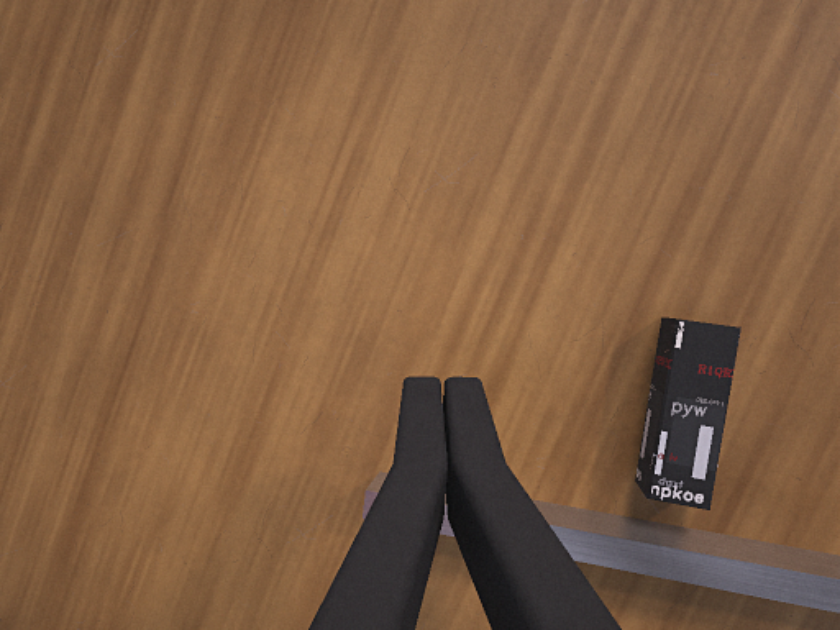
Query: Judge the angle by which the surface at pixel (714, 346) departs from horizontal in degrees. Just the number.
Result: 0
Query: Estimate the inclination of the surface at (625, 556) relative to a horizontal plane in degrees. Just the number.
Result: 0
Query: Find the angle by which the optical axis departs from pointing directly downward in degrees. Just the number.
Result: 10
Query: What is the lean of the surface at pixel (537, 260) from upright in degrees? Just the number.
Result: 90
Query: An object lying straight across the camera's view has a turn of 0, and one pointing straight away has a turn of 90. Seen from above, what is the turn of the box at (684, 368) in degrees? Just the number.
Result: 82
